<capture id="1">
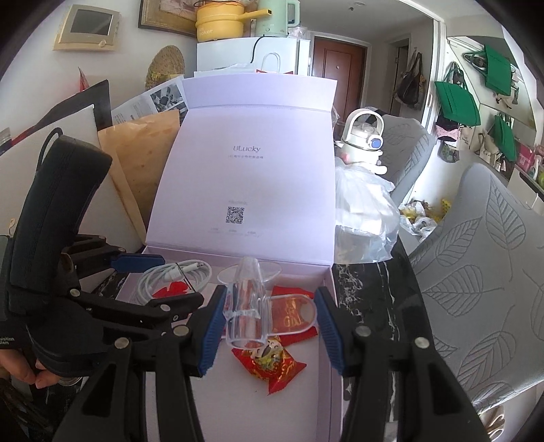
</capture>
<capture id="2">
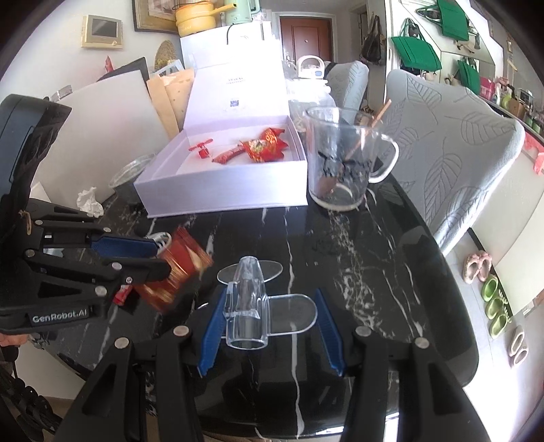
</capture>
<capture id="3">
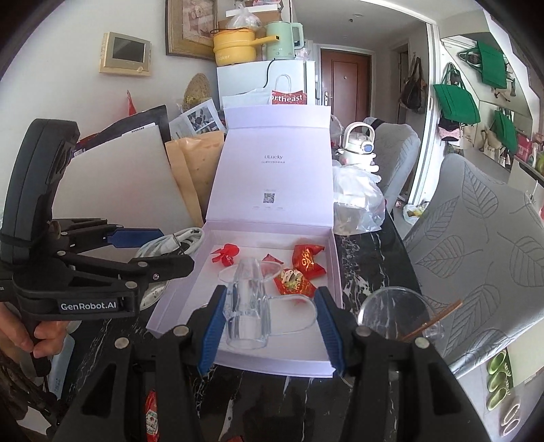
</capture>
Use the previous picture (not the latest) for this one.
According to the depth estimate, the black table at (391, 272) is 17.9 centimeters from the camera.
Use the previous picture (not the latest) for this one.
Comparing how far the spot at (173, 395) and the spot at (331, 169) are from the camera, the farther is the spot at (331, 169).
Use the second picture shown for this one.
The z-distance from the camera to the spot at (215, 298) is 10.3 centimeters.
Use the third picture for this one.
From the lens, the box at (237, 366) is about 21.1 centimeters away.
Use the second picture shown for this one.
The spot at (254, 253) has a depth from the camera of 20.9 centimeters.
